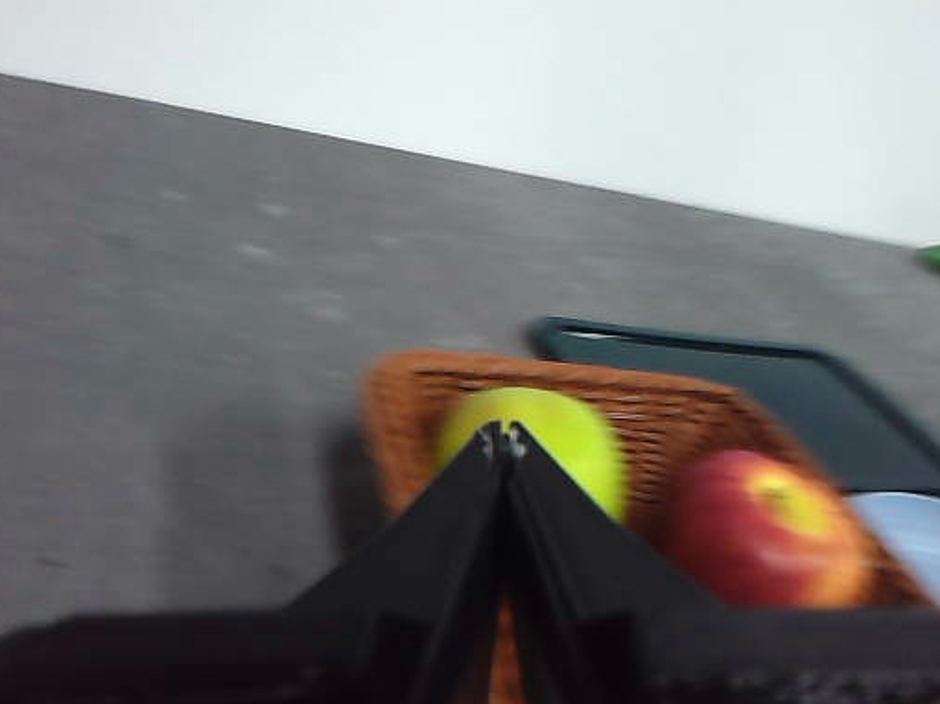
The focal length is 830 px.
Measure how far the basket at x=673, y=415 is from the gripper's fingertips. ~274 millimeters
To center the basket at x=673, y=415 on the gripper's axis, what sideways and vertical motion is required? 80 millimeters right / 125 millimeters down
